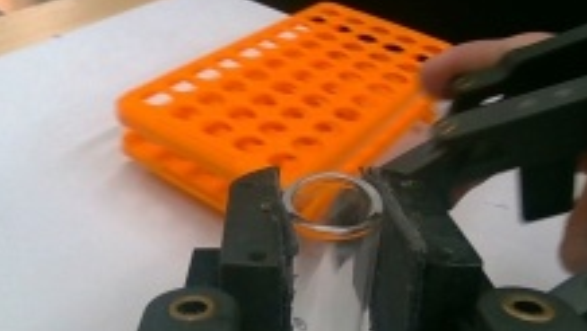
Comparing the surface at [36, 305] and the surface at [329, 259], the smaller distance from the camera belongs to the surface at [329, 259].
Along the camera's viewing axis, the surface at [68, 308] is 10.4 in out.
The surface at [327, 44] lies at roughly 16.7 in from the camera.
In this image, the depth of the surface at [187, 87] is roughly 14.1 in.
